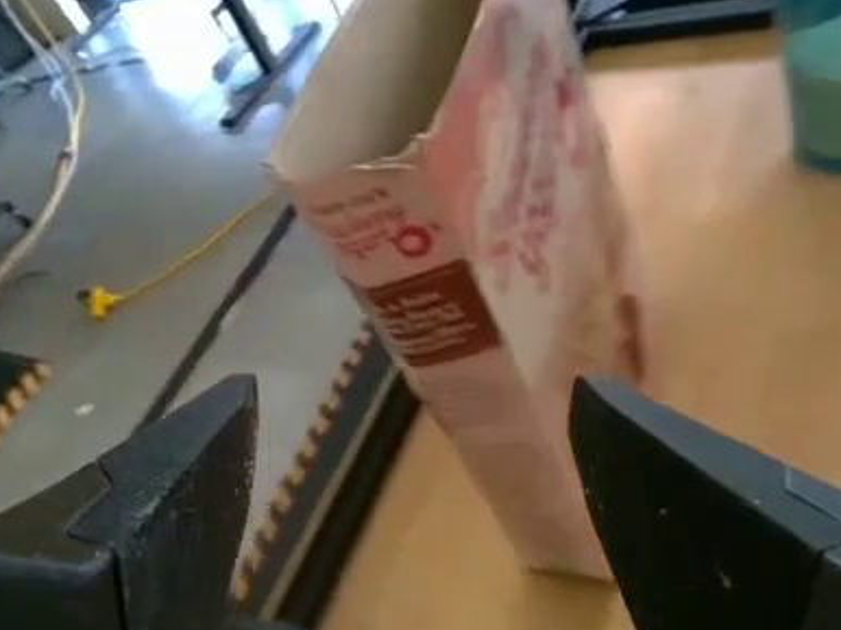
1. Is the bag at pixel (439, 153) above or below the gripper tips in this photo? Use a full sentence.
The bag at pixel (439, 153) appears above the gripper tips in the photo.
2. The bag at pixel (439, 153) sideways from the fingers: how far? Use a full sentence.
The lateral move that lines the hand up with the bag at pixel (439, 153) is 1.4 centimetres right.
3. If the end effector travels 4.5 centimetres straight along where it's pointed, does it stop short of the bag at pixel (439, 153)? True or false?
true
